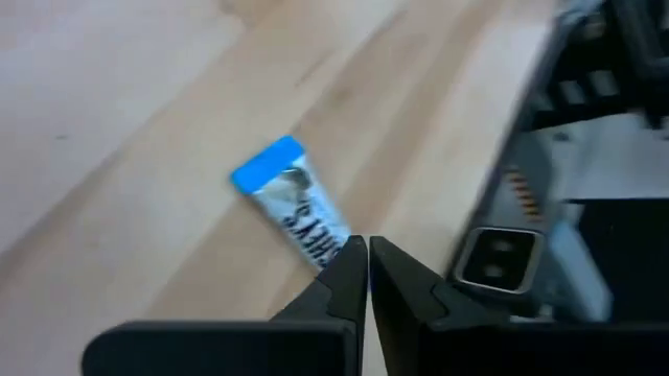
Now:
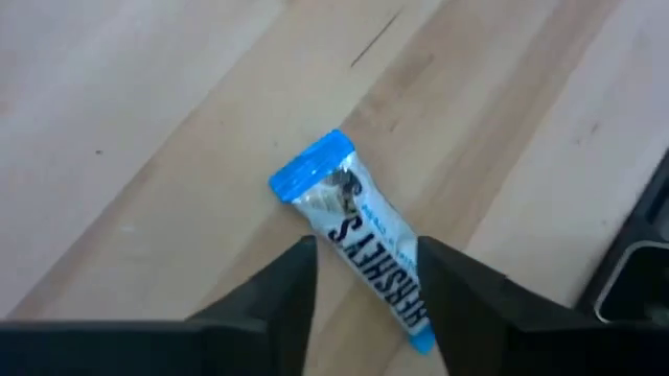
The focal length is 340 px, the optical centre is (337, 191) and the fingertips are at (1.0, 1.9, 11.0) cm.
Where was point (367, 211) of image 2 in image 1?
[314, 202]
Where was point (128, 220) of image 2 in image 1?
[90, 209]
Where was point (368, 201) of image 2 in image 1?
[314, 193]
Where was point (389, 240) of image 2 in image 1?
[331, 225]
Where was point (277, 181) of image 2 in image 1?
[240, 174]
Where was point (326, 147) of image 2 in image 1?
[281, 150]
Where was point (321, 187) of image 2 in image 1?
[278, 182]
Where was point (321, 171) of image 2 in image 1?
[278, 169]
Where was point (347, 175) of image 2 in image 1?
[299, 173]
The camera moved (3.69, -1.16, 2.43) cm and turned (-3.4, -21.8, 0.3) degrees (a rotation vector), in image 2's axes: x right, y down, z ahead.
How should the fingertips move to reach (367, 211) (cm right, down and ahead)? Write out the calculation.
In image 1: (314, 202)
Lens distortion: small
Without the rotation = (314, 202) rotated by (3.4, 21.8, -0.3) degrees = (447, 181)
Shift in x = 447 - 367 = 80 px
Pixels from centre = 447 - 337 = 110 px
Depth = (focal length · move right - pixels from centre · move ahead) / shift = (340 · 3.69 - 110 · 2.43) / 80 = (1254.6 - 267.3) / 80 = 987.3 / 80 = 12.3 cm
Right of the camera = (x - centre x) · depth / focal length = (367 - 337) · 12.3 / 340 = 1.1 cm
Down from the camera = (y - centre y) · depth / focal length = (211 - 191) · 12.3 / 340 = 0.7 cm
From the fingertips = (right, down, depth) - fingertips = (1.1, 0.7, 12.3) - (1.0, 1.9, 11.0) = (0.1, -1.2, 1.3) cm
Would the fingertips close on that exact spot? no
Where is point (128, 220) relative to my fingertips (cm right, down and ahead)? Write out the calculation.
In image 1: (90, 209)
Lens distortion: small
Without the rotation = (90, 209) rotated by (3.4, 21.8, -0.3) degrees = (251, 188)
Shift in x = 251 - 128 = 123 px
Pixels from centre = 251 - 337 = -86 px
Depth = (focal length · move right - pixels from centre · move ahead) / shift = (340 · 3.69 - (-86) · 2.43) / 123 = (1254.6 - (-208.98)) / 123 = 1463.58 / 123 = 11.9 cm
Right of the camera = (x - centre x) · depth / focal length = (128 - 337) · 11.9 / 340 = -7.3 cm
Down from the camera = (y - centre y) · depth / focal length = (220 - 191) · 11.9 / 340 = 1.0 cm
From the fingertips = (right, down, depth) - fingertips = (-7.3, 1.0, 11.9) - (1.0, 1.9, 11.0) = (-8.3, -0.9, 0.9) cm
Would the fingertips close on that exact spot? no
